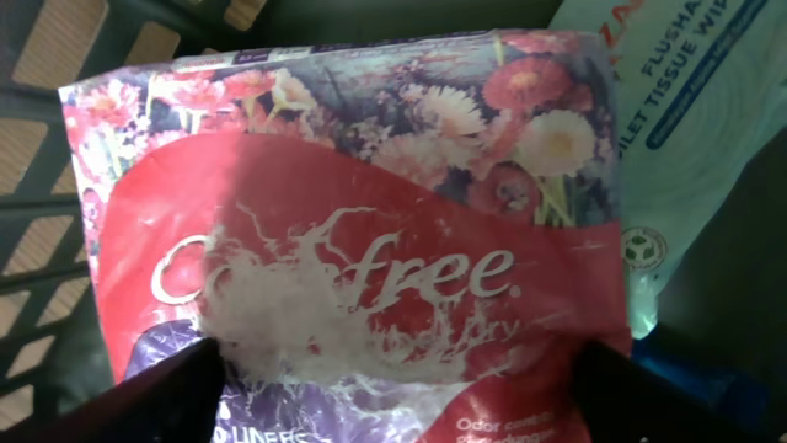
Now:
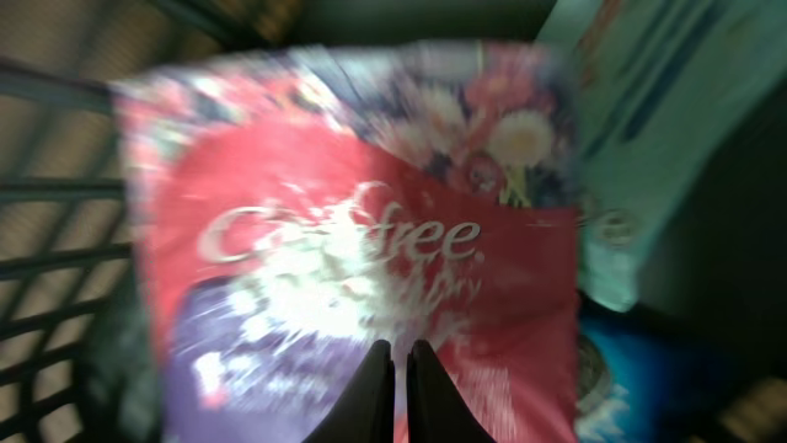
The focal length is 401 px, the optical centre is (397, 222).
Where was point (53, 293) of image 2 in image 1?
[12, 317]
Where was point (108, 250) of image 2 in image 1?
[71, 269]
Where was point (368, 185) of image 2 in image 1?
[350, 210]
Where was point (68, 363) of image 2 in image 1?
[29, 389]
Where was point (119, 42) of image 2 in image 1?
[57, 37]
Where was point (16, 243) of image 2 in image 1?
out of view
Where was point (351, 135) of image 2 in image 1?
[329, 148]
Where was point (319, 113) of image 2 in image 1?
[292, 122]
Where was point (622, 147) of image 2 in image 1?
[646, 155]
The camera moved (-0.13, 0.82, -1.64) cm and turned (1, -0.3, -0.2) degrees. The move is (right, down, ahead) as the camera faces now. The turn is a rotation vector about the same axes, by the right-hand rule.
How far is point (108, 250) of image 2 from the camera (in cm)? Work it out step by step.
Same point in image 1: (71, 269)
Lens distortion: small
Corrected for the turn = (71, 269) rotated by (-1, 0.3, 0.2) degrees = (74, 275)
Disparity in x = 74 - 108 = -34 px
Pixels from centre = 74 - 397 = -323 px
Depth = (focal length * move right - pixels from centre * move ahead) / disparity = (401 * (-0.13) - (-323) * (-1.64)) / (-34) = (-52.13 - 529.72) / (-34) = -581.85 / (-34) = 17.1 cm
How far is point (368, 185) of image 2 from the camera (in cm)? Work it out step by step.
Same point in image 1: (350, 210)
Lens distortion: small
Corrected for the turn = (350, 210) rotated by (-1, 0.3, 0.2) degrees = (352, 217)
Disparity in y = 217 - 185 = 32 px
Pixels from centre = 217 - 222 = -5 px
Depth = (focal length * move down - pixels from centre * move ahead) / disparity = (401 * 0.82 - (-5) * (-1.64)) / 32 = (328.82 - 8.2) / 32 = 320.62 / 32 = 10.0 cm
